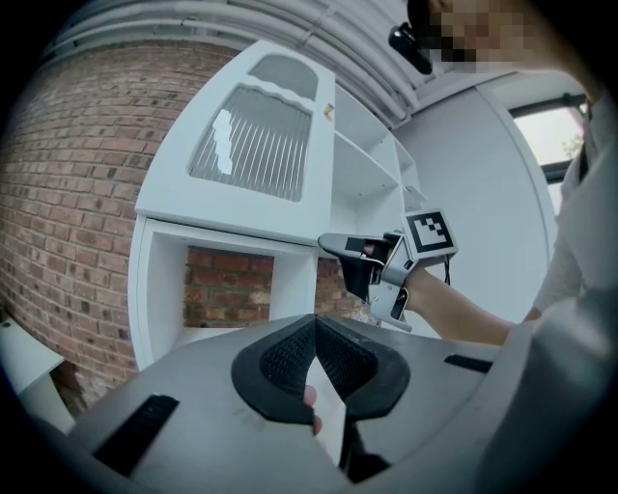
Please estimate how far the spot at pixel column 350, row 258 lies from the door at column 255, row 145. -> around 9.5 inches
Please estimate how far the spot at pixel column 221, row 302 lies from the spot at pixel column 436, row 280. -> around 21.9 inches
Please estimate how far the spot at pixel column 213, row 217 lies from the spot at pixel column 252, row 122. -> around 7.6 inches
Please estimate how far the spot at pixel column 184, row 249 lies from the spot at pixel column 422, row 271. -> around 20.0 inches
Please report the distance between the lens and the door at column 255, row 145. -> around 8.2 inches
Need depth of the spot at pixel column 436, row 280 from the camera. -> around 6.4 inches
What depth would a depth sensor at the camera report for the spot at pixel column 350, row 258? -> around 8.2 inches
Which is nearer to the camera, would you say: the spot at pixel column 221, row 302 or the spot at pixel column 213, row 217? -> the spot at pixel column 213, row 217
